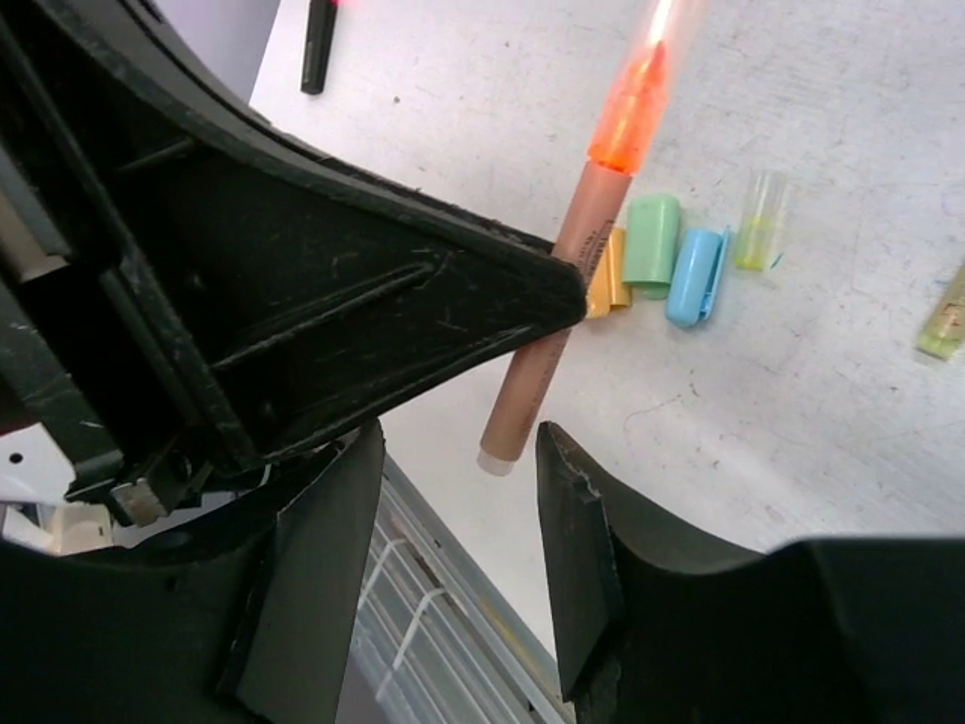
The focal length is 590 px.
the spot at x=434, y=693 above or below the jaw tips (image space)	below
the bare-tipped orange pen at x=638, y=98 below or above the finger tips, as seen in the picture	above
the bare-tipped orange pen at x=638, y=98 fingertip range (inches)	3.4
